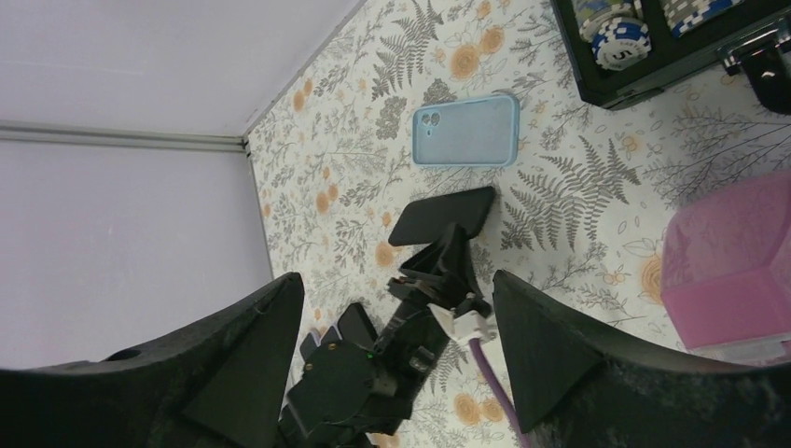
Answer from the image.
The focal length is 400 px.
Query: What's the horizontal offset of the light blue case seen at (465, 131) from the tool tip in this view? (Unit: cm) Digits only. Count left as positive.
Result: -7.9
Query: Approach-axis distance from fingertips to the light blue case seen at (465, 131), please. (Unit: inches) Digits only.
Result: 12.2
